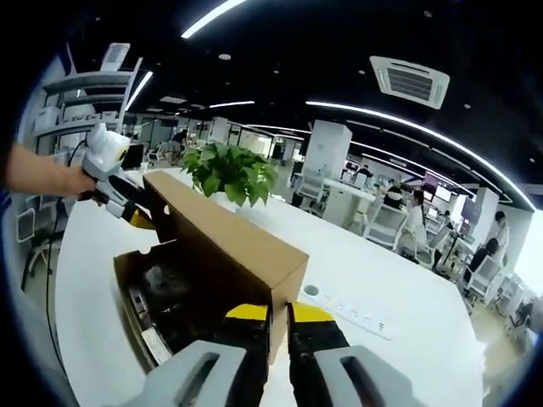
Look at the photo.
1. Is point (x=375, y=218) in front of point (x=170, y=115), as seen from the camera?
Yep.
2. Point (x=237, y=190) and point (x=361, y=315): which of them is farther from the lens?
Point (x=237, y=190).
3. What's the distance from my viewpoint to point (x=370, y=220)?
2.03 meters.
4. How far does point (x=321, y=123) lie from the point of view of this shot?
4.79 meters.
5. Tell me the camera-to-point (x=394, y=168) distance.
5.10 meters.
